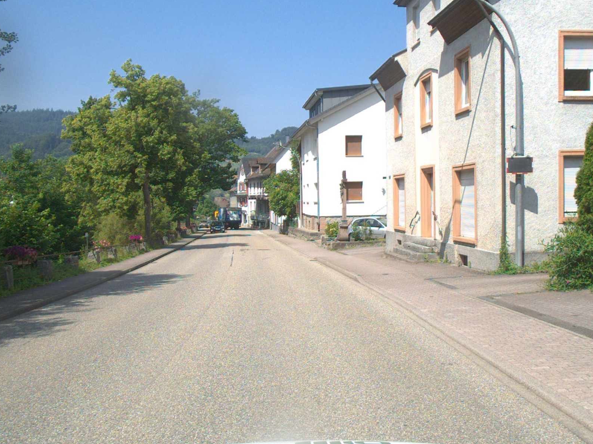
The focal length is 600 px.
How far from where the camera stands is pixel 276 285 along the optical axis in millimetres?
14513

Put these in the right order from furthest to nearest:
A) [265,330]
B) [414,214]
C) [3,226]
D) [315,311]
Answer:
[414,214] > [3,226] > [315,311] > [265,330]

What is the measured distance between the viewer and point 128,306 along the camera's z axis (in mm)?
11682

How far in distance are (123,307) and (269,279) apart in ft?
17.2

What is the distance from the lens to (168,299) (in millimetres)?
12533

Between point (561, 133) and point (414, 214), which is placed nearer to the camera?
point (561, 133)

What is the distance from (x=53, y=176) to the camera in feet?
180

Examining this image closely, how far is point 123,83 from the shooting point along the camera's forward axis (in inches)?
1349

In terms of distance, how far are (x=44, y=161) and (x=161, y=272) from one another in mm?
39807

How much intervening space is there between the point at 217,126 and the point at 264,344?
73.8 metres

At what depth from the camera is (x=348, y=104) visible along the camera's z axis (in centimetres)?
4021

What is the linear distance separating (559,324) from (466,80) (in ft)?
36.9

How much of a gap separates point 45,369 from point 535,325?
6269 millimetres

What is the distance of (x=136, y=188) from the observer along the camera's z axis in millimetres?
37252

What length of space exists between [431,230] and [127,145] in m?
19.1

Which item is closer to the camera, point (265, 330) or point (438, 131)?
point (265, 330)

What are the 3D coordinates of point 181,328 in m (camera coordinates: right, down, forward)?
(-1.66, 1.47, 8.75)

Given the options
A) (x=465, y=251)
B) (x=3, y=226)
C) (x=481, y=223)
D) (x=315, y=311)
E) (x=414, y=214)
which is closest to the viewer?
(x=315, y=311)

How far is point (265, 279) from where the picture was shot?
16196 mm

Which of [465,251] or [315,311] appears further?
[465,251]

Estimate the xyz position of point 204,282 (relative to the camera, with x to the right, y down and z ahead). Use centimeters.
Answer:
(-237, 149, 1565)

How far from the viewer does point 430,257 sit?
19666 mm

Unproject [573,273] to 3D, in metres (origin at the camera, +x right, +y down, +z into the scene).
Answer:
(5.30, 0.93, 11.39)
